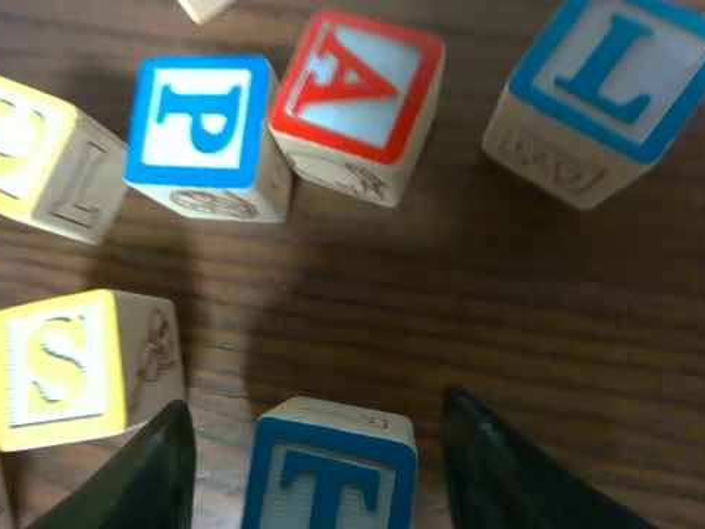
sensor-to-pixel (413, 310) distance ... 120 millimeters
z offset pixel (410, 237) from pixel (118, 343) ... 28 millimeters
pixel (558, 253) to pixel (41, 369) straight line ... 119 millimeters
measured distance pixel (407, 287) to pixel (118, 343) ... 68 millimeters
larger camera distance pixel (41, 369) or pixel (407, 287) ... pixel (407, 287)
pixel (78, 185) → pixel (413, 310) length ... 88 millimeters
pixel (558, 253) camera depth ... 119 millimeters
